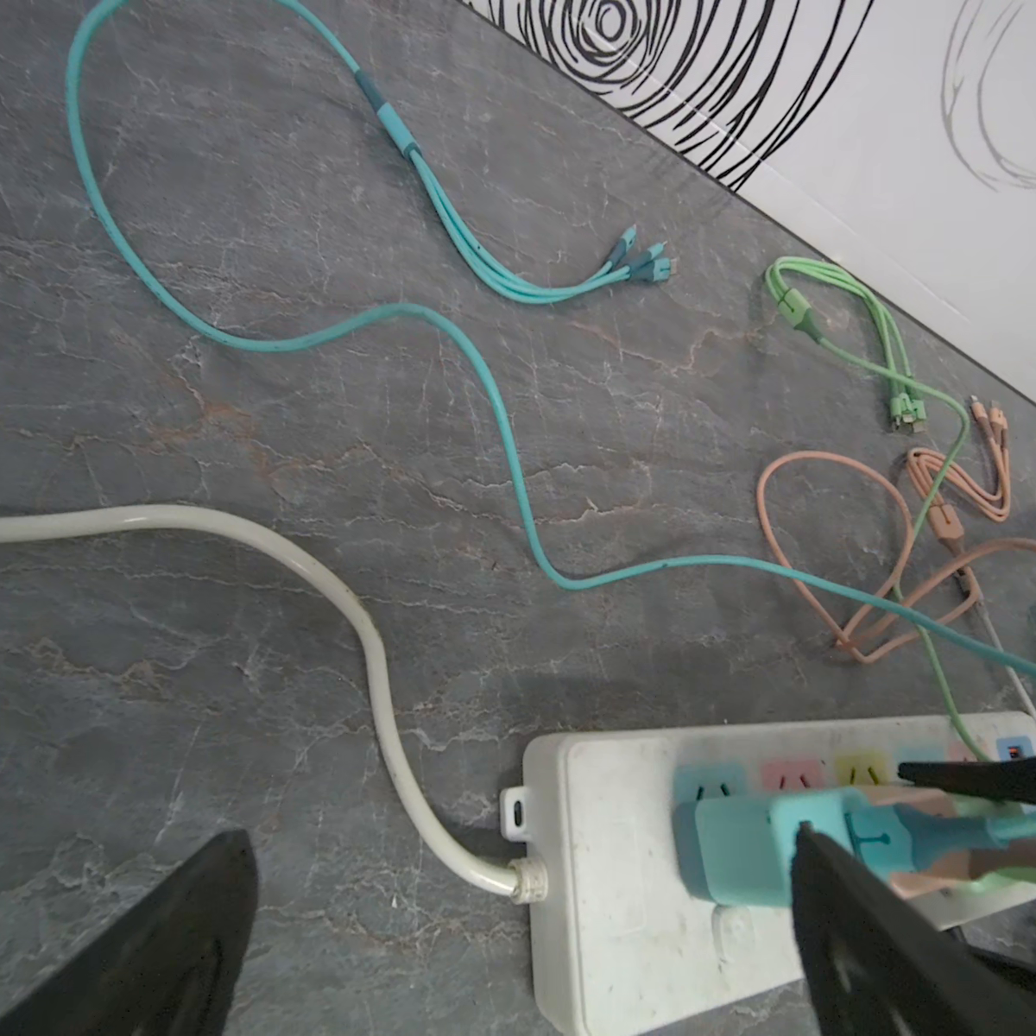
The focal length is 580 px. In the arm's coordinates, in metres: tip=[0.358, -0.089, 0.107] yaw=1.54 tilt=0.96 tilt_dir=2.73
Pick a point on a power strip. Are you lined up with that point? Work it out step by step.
Power strip: at (641, 955)
Where the gripper would land if it went straight down: (368, 817)
Offset right in the picture ≈ 0.077 m
Offset up in the picture ≈ -0.036 m
Picture right, in the arm's axes = (cos(yaw), sin(yaw)) = (cos(1.54), sin(1.54)) = (0.031, 1.000)
Picture up, in the arm's axes = (-sin(yaw), cos(yaw)) = (-1.000, 0.031)
Move = offset right × picture right + offset up × picture up = 0.077 × (0.031, 1.000) + (-0.036) × (-1.000, 0.031) = (0.038, 0.076) m
Goal = tip + move = (0.358, -0.089) + (0.038, 0.076) = (0.396, -0.013) m
Distance to move = √(0.038² + 0.076²) = 0.085 m
Lined up (within 0.02 m)? 0.085 ≥ 0.02, so no
